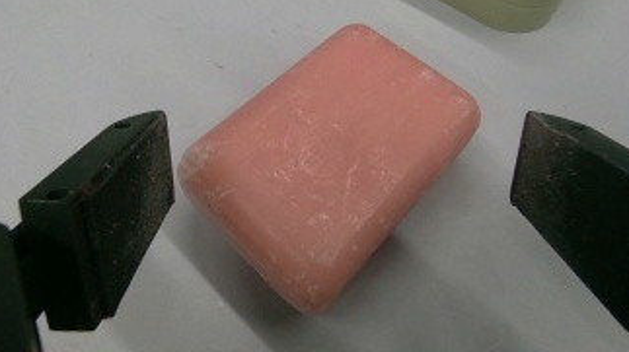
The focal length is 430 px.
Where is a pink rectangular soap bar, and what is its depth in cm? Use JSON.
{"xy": [330, 160], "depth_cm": 10.9}
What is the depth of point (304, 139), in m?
0.112
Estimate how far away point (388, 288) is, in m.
0.121
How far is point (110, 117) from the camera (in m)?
0.148
